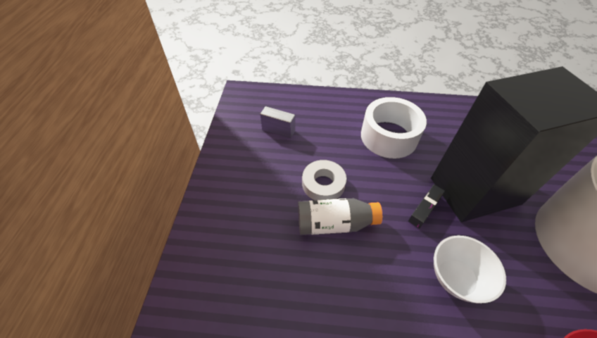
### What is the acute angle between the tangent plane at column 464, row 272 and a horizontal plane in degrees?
0

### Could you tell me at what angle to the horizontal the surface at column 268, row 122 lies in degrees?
90

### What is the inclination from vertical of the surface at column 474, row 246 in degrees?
19

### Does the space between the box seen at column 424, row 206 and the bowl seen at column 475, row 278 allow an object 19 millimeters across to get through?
Yep.

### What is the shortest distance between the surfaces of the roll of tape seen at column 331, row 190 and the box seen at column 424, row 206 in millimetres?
102

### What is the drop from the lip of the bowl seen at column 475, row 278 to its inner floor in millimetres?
34

